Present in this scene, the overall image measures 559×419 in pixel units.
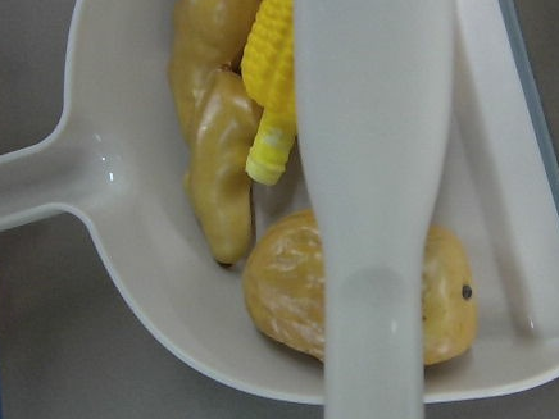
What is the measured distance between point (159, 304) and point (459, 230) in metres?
0.12

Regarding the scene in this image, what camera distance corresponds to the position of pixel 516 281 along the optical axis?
216 mm

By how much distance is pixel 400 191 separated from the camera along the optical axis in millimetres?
106

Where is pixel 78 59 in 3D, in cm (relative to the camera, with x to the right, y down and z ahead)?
(-8.1, -6.1, 24.5)

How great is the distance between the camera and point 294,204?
0.27 m

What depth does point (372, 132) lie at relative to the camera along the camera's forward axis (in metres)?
0.10

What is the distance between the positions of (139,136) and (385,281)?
0.18 meters

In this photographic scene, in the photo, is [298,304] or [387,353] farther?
[298,304]

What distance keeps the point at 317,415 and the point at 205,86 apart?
0.510 ft

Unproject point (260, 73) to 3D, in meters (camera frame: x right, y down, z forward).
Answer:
(-0.007, -0.052, 0.227)

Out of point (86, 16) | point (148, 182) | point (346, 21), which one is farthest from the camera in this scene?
point (148, 182)

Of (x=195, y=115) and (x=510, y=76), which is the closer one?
(x=510, y=76)

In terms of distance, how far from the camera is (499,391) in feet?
0.66

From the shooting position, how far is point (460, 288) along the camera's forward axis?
0.20 metres

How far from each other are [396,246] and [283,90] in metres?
0.13

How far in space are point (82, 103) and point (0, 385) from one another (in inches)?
9.15

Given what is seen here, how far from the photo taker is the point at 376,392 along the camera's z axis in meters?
0.11

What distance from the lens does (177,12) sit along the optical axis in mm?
263

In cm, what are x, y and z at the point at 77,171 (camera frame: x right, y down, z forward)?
(-8.6, -1.7, 26.0)

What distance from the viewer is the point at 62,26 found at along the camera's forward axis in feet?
1.13

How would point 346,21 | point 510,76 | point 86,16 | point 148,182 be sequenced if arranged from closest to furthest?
point 346,21, point 510,76, point 86,16, point 148,182

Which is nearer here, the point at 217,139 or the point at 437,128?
the point at 437,128

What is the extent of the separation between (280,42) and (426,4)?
0.12 meters
